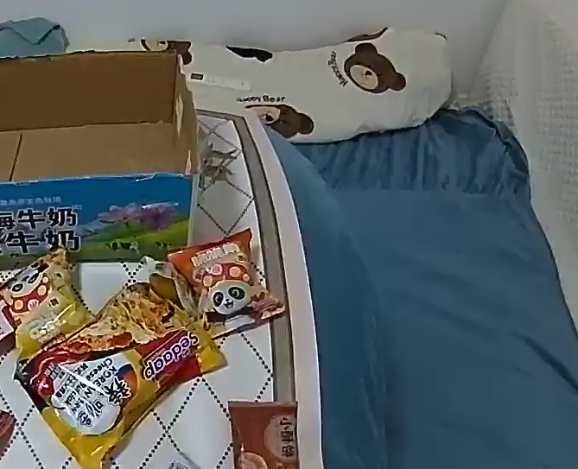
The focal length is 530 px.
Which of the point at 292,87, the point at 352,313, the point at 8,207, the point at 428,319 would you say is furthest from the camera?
the point at 292,87

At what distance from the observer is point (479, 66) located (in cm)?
154.5

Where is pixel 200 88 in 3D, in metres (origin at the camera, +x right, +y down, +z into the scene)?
(-0.203, -0.373, 1.310)

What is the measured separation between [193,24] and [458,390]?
109.4 centimetres

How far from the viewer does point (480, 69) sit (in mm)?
1525

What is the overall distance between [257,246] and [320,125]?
0.800 meters

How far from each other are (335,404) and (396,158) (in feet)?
3.053

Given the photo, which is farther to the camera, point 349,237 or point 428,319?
point 428,319

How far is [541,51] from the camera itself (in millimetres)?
1251

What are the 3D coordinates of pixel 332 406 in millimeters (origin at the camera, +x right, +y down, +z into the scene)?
(46, 163, 501)

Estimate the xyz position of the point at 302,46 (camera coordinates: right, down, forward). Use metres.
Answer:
(0.064, -0.532, 1.454)

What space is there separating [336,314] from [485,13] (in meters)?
1.293

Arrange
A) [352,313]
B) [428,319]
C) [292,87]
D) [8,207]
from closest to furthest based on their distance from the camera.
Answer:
[8,207] → [352,313] → [428,319] → [292,87]

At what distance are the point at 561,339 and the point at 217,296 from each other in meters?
0.886

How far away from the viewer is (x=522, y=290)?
111.1 centimetres

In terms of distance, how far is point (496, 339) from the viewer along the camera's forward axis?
99.9 centimetres

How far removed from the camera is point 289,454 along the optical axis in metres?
0.459

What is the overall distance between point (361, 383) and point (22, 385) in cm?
33.1

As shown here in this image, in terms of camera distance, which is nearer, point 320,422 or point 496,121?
point 320,422

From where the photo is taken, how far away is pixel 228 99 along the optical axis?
131.1 centimetres

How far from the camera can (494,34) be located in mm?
1446

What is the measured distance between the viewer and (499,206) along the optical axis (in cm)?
127.9

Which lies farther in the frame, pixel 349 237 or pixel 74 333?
pixel 349 237
